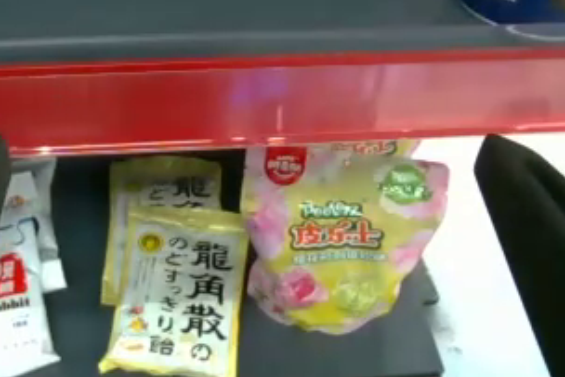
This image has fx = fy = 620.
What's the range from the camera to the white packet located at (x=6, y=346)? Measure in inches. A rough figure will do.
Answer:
23 in
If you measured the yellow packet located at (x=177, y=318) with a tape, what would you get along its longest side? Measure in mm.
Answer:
180 mm
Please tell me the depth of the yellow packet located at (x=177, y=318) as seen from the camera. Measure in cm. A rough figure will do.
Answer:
61 cm
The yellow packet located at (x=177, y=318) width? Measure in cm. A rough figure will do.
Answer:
12 cm
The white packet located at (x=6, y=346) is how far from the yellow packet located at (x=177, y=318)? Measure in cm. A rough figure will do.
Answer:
17 cm
